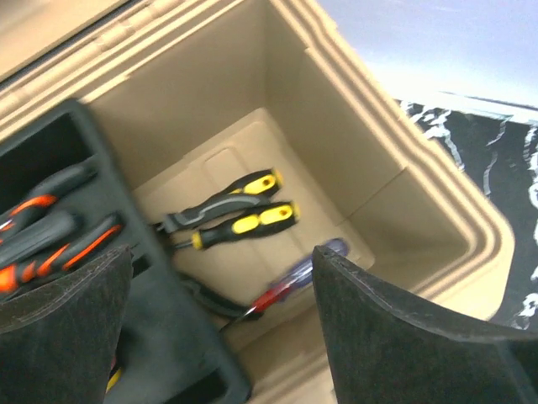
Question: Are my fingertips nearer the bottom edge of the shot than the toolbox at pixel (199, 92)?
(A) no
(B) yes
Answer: B

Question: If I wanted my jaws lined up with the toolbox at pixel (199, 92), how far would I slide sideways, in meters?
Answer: 0.017 meters to the left

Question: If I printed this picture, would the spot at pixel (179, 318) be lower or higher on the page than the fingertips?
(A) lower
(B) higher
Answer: A

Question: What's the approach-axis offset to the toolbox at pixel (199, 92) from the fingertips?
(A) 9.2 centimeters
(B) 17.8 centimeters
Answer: B

